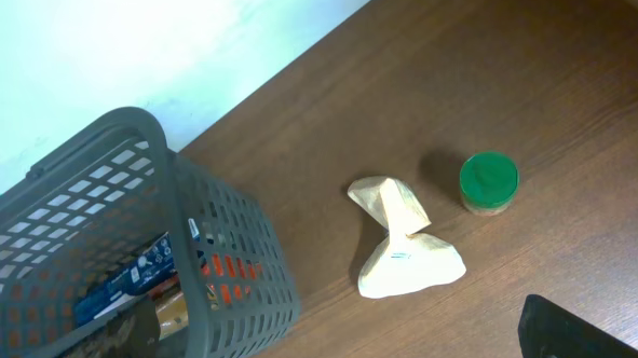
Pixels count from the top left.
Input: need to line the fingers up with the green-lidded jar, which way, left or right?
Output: right
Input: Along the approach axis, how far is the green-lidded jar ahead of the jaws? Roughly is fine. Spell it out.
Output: thirty-one centimetres
